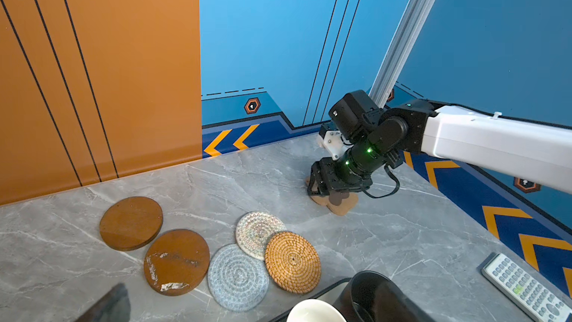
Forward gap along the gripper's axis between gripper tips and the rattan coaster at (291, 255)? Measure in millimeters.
approximately 278 mm
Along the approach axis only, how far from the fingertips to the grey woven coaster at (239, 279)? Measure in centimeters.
approximately 23.4 cm
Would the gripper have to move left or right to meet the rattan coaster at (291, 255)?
right
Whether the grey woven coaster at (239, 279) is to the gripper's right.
no
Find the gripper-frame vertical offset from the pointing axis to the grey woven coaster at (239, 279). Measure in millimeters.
down 283 mm
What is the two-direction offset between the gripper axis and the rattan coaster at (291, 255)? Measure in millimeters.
right 74 mm, down 277 mm
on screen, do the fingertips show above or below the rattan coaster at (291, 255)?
below
